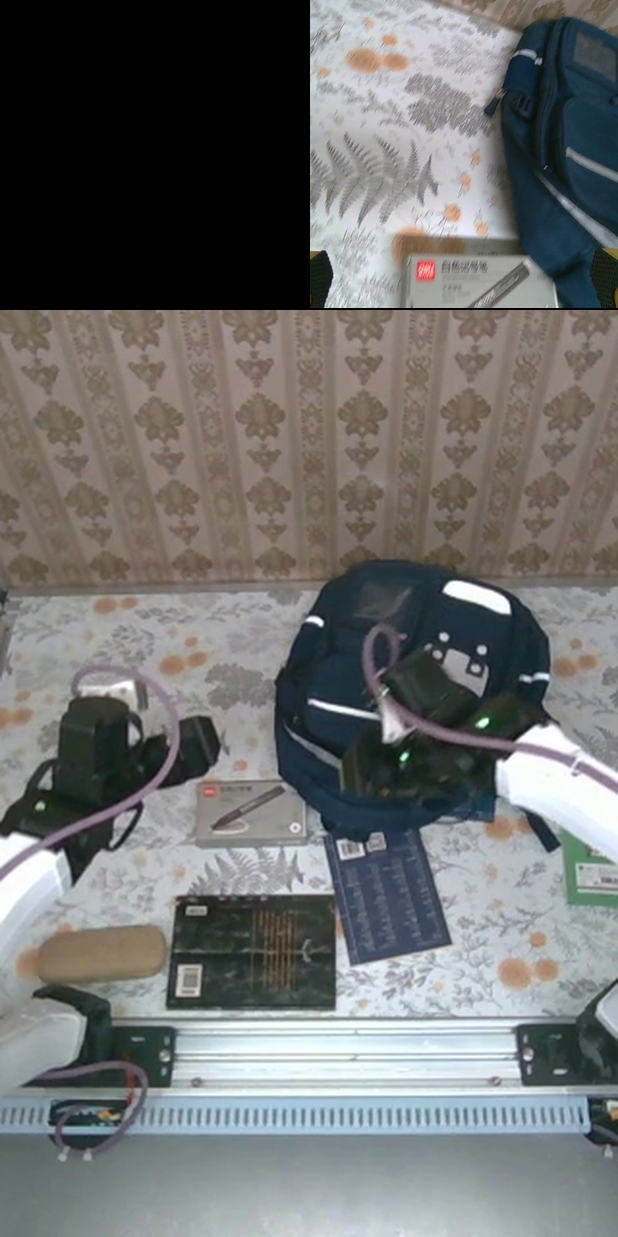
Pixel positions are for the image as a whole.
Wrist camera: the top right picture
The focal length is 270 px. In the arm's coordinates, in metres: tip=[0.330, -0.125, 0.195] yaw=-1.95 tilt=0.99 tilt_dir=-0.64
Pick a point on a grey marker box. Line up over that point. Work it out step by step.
Grey marker box: pixel (474, 291)
Where the gripper would land: (389, 289)
Gap right in the image ≈ 0.068 m
Gap up in the image ≈ -0.003 m
Image right, in the arm's axes = (cos(yaw), sin(yaw)) = (cos(-1.95), sin(-1.95)) = (-0.370, -0.929)
Image up, in the arm's axes = (-sin(yaw), cos(yaw)) = (0.929, -0.370)
Move = gap right · image right + gap up · image up = 0.068 · (-0.370, -0.929) + (-0.003) · (0.929, -0.370) = (-0.028, -0.062) m
Goal = tip + move = (0.330, -0.125) + (-0.028, -0.062) = (0.302, -0.187) m
Distance to move = √((-0.028)² + (-0.062)²) = 0.068 m
Lined up before moving (within 0.02 m)? 0.068 ≥ 0.02, so no
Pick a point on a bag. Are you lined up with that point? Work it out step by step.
Bag: pixel (591, 137)
Where the gripper would land: (389, 289)
Gap right in the image ≈ 0.206 m
Gap up in the image ≈ 0.162 m
Image right, in the arm's axes = (cos(yaw), sin(yaw)) = (cos(-1.95), sin(-1.95)) = (-0.370, -0.929)
Image up, in the arm's axes = (-sin(yaw), cos(yaw)) = (0.929, -0.370)
Move = gap right · image right + gap up · image up = 0.206 · (-0.370, -0.929) + 0.162 · (0.929, -0.370) = (0.074, -0.251) m
Goal = tip + move = (0.330, -0.125) + (0.074, -0.251) = (0.404, -0.376) m
Distance to move = √(0.074² + (-0.251)²) = 0.262 m
Lined up (within 0.02 m)? 0.262 ≥ 0.02, so no
